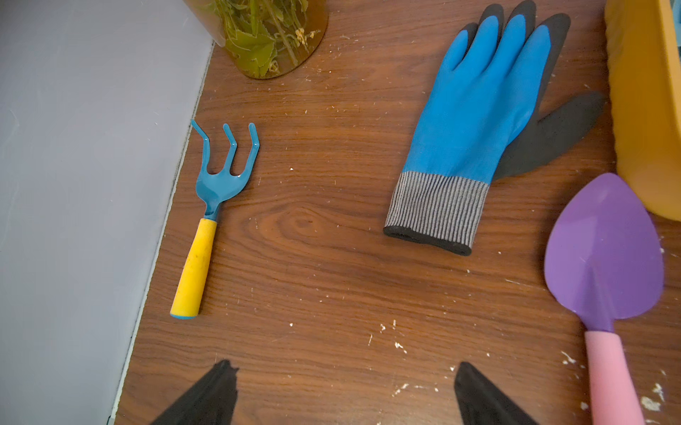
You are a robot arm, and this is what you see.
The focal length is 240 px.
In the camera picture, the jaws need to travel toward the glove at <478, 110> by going up.
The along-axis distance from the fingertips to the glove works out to 18 cm.
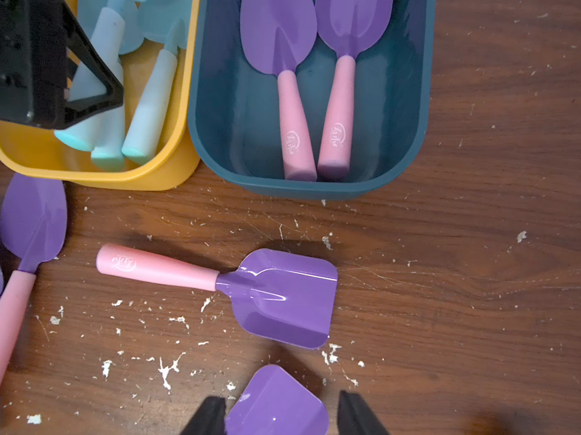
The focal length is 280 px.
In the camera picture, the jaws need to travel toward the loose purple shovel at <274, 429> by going down.
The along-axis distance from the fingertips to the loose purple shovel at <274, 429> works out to 8 cm.
